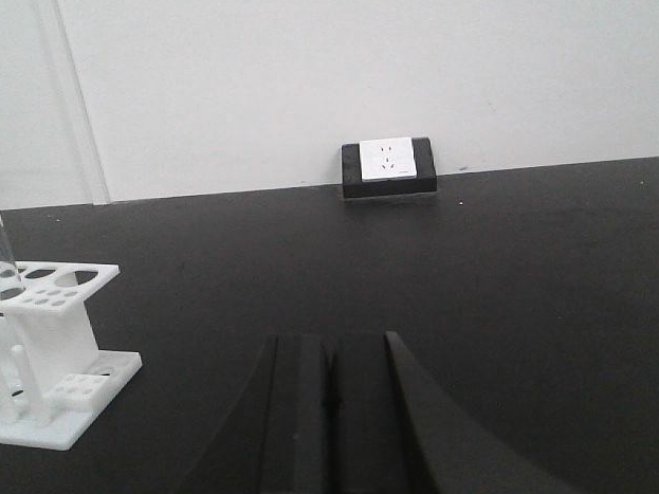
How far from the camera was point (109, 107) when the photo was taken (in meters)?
0.866

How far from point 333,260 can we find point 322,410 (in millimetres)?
515

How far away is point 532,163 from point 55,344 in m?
0.764

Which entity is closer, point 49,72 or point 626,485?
point 626,485

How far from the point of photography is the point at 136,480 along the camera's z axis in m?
0.330

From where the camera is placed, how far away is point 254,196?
868 mm

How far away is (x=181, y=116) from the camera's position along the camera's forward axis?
34.25 inches

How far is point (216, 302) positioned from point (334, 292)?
122 mm

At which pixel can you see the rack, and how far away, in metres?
[42,345], 0.391 metres

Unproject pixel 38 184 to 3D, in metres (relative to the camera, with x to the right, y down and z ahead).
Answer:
(-0.515, -0.111, 0.923)

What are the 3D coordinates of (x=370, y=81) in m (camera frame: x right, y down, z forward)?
(0.067, -0.269, 0.840)

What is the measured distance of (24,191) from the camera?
3.048ft

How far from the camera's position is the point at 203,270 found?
2.022ft

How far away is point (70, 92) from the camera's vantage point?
2.805 ft

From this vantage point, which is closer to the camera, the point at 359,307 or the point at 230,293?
the point at 359,307

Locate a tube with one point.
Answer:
(1, 250)

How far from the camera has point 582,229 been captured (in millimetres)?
614

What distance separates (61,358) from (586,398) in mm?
382

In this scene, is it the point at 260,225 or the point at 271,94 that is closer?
the point at 260,225
